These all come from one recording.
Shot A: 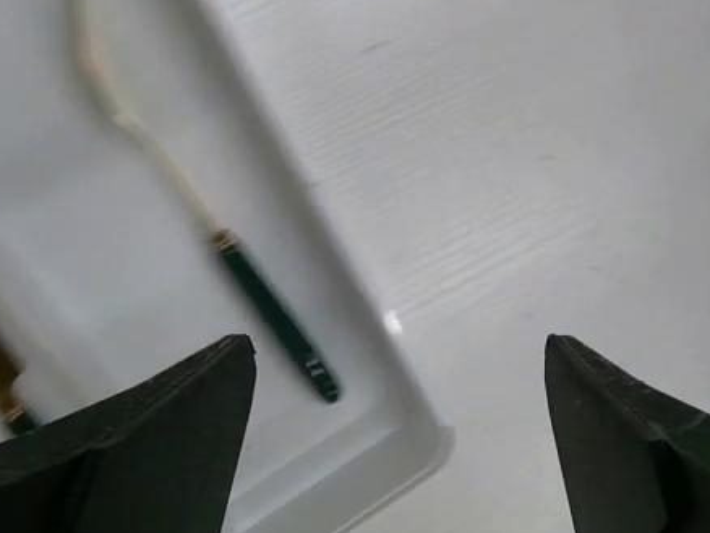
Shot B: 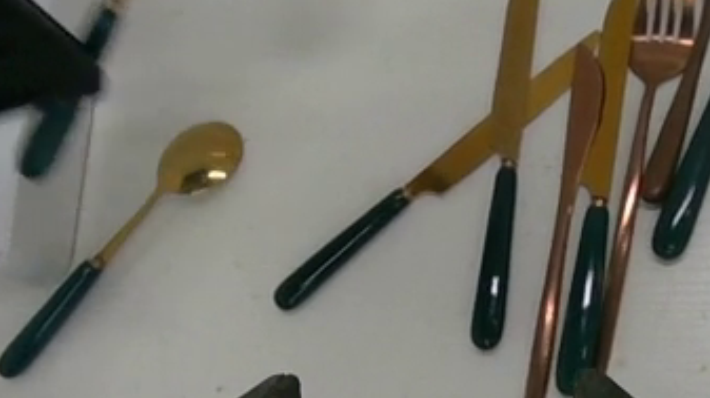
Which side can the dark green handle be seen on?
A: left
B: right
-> A
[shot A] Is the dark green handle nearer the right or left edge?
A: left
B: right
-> A
